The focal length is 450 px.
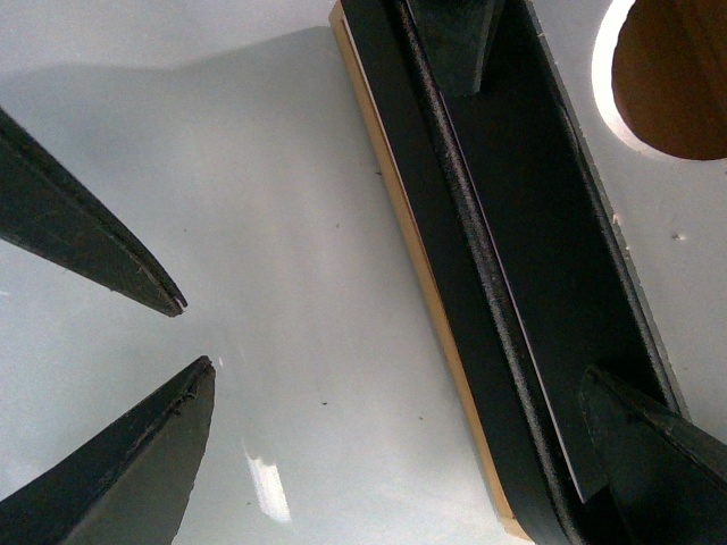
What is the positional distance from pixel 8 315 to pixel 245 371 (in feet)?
0.320

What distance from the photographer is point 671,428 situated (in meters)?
0.077

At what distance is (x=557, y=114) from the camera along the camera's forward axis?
9.6 centimetres

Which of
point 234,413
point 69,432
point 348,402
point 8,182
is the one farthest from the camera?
point 348,402

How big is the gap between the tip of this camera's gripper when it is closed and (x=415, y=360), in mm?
174

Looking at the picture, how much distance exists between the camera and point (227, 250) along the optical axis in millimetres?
228

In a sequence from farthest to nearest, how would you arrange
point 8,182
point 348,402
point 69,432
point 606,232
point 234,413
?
point 348,402 > point 234,413 > point 69,432 > point 606,232 > point 8,182

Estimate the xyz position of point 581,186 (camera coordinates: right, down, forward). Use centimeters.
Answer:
(4.5, -1.9, 9.4)

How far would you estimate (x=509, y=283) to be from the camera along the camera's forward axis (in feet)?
0.339

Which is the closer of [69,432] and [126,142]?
[69,432]

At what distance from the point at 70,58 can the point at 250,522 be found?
9.08 inches

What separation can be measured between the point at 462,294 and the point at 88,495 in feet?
0.265

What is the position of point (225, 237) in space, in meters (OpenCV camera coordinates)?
(-0.070, -0.020, 0.229)

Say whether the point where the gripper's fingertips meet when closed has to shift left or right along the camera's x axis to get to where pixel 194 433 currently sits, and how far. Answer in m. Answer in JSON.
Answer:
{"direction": "left", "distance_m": 0.041}

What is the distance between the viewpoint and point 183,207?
0.726 ft

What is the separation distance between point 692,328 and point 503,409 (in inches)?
1.70

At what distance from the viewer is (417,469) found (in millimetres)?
255

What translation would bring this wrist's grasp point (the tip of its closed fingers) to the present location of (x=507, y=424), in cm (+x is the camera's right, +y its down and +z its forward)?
(2.5, 1.1, 0.2)

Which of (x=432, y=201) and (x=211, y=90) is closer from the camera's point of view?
(x=432, y=201)

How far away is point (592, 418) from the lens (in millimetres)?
97

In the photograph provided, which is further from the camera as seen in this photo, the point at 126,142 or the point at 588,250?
the point at 126,142

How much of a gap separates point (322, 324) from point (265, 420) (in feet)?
0.189

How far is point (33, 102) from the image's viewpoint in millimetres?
197

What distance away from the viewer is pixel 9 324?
17.5cm

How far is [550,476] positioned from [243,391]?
0.512 feet

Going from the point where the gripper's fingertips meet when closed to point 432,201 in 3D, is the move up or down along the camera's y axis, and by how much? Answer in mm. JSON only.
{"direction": "up", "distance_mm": 41}

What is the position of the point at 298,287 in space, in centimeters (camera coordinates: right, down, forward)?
(-3.5, 0.5, 24.3)
